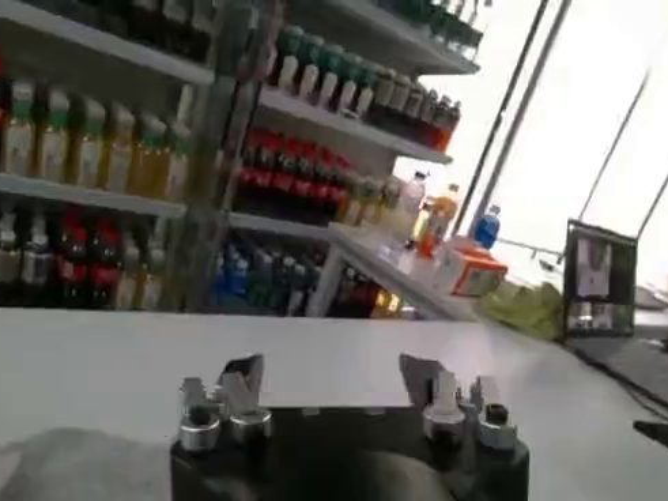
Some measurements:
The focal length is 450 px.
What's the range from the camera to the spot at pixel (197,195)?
118.8 centimetres
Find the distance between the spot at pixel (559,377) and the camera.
73.4 centimetres
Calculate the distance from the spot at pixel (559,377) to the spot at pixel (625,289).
50.0 centimetres
